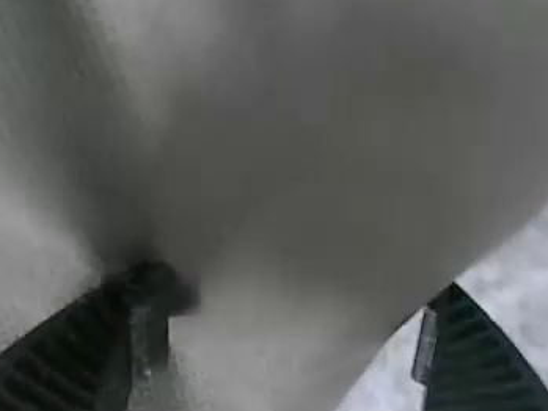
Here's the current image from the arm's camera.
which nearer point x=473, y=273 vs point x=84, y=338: point x=84, y=338
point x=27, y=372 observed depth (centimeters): 10
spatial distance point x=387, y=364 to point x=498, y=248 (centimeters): 3
